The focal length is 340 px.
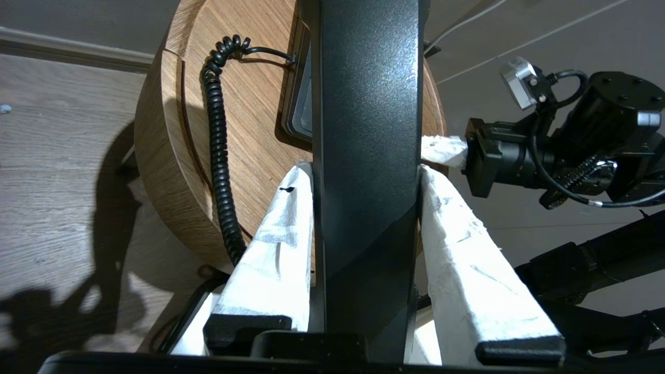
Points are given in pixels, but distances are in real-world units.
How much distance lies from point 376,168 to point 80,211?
833mm

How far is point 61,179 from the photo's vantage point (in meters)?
0.696

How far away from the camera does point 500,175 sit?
33.4 centimetres

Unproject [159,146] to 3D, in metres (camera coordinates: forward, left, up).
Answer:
(0.292, 0.153, 0.039)

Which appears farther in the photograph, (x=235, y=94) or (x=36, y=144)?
(x=36, y=144)

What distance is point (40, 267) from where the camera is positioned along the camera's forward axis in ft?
2.174

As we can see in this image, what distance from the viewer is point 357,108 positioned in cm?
8.8

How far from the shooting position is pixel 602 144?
0.986 feet

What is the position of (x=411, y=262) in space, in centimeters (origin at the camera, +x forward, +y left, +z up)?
(9.6, -2.2, -2.0)

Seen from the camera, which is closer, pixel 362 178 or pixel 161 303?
pixel 362 178

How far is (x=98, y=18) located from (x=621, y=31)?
3.609 feet

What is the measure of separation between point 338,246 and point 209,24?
12.26 inches

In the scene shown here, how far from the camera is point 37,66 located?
68.7 cm

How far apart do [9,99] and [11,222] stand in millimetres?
239

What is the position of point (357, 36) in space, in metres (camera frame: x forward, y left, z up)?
(0.086, -0.006, 0.039)

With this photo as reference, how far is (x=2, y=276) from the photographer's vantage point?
0.628m

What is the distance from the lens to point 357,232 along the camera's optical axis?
0.093 metres

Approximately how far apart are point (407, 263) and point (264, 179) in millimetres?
261

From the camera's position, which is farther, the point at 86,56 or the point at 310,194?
the point at 86,56

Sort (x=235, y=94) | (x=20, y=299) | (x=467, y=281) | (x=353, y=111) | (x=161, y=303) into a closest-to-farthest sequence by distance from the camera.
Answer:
(x=467, y=281), (x=353, y=111), (x=235, y=94), (x=20, y=299), (x=161, y=303)

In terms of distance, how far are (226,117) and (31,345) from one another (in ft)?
2.261

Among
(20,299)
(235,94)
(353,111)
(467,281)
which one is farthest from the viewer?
(20,299)

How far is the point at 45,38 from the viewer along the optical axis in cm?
63.9
